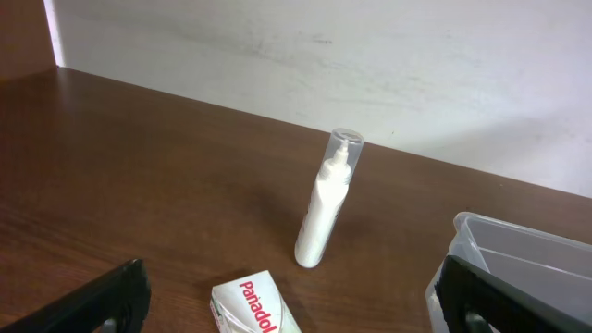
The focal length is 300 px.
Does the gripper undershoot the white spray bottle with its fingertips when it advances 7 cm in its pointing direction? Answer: Yes
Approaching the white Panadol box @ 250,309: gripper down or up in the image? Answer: down
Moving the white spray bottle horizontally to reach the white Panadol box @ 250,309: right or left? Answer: left
